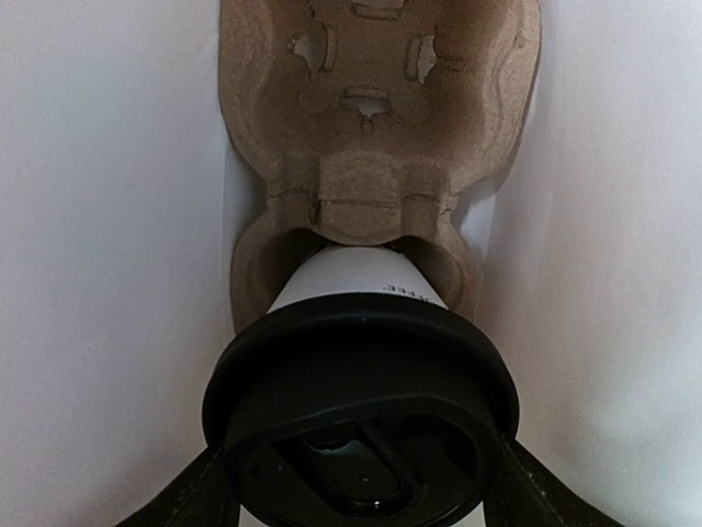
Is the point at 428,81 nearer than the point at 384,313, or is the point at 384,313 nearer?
the point at 384,313

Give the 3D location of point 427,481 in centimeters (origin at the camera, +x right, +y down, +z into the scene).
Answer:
(1.6, 5.1, 7.5)

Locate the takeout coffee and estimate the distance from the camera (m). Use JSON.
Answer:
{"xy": [360, 395], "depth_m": 0.065}

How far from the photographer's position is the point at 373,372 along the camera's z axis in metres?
0.069

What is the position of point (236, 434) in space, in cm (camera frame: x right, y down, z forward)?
(-2.5, 3.6, 6.8)

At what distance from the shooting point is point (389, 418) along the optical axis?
0.071 m

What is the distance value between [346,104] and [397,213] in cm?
5.6

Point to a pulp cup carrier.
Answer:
(373, 131)

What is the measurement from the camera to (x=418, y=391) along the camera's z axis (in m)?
0.066

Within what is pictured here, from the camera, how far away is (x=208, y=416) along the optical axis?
0.272ft

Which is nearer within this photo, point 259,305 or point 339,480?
point 339,480

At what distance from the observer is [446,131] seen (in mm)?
135

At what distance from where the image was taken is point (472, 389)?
7.4 centimetres

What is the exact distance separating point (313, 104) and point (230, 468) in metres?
0.134

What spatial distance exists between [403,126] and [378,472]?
12.4 centimetres

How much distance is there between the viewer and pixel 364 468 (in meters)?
0.075

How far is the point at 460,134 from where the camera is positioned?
0.132 meters

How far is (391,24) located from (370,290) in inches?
4.71

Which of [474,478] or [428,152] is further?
[428,152]
